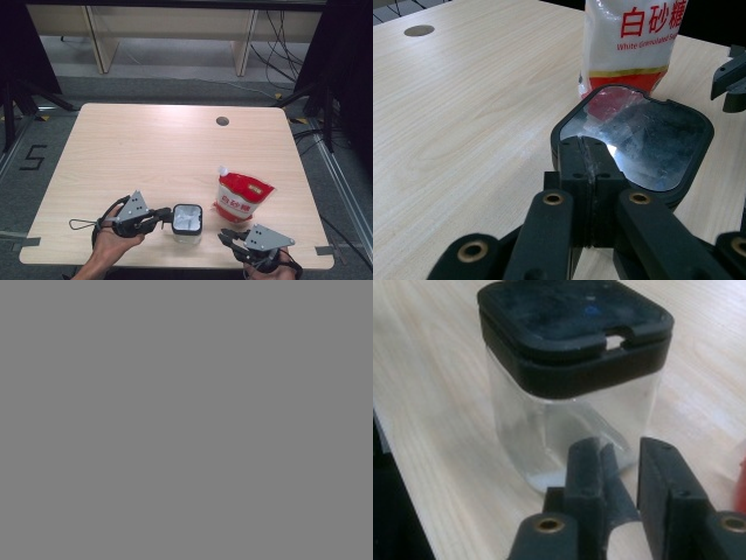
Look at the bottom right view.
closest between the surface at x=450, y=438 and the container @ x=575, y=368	the container @ x=575, y=368
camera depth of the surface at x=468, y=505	0.192 metres
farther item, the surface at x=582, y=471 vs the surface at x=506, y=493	the surface at x=506, y=493
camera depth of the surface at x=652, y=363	0.158 metres
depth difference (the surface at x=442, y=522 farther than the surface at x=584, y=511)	0.114 metres
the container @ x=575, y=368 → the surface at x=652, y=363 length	0.039 metres
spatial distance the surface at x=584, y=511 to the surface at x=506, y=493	0.134 metres
